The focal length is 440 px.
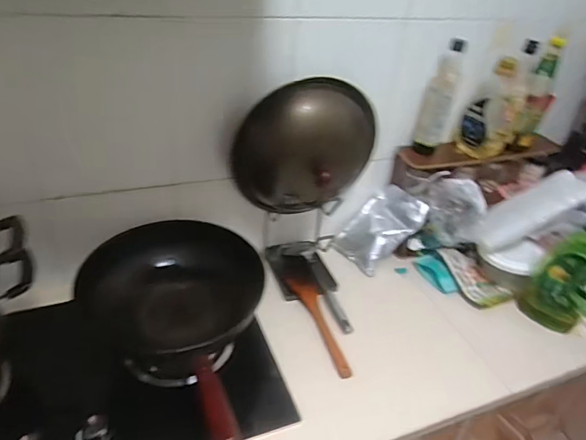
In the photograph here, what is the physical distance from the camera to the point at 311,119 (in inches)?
34.02

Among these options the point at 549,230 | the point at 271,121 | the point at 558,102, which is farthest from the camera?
the point at 558,102

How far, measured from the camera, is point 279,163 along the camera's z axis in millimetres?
925

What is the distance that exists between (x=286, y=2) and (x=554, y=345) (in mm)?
941

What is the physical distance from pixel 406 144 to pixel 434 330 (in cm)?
46.2

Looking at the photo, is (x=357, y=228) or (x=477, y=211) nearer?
(x=477, y=211)

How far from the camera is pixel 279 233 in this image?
1141 mm

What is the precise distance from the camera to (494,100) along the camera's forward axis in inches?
41.73

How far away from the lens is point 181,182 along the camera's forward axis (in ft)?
3.24

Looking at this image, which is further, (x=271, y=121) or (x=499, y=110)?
(x=499, y=110)

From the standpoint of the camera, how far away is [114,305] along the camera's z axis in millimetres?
815

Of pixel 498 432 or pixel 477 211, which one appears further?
pixel 498 432

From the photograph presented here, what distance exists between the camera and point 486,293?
43.00 inches

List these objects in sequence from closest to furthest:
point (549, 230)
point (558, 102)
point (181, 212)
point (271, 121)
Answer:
point (271, 121), point (181, 212), point (549, 230), point (558, 102)

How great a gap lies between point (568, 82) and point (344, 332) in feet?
3.36

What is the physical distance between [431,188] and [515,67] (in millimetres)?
340

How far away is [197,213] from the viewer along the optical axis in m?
1.03

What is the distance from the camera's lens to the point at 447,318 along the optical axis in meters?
1.01

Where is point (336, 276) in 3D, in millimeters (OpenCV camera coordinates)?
(108, 140, 1100)

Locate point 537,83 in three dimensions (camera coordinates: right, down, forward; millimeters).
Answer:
(637, -354, 1145)

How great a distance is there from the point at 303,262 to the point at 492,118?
581 millimetres

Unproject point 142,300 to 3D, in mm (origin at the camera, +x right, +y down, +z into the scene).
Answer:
(-286, 153, 836)

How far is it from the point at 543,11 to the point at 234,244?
3.922 feet
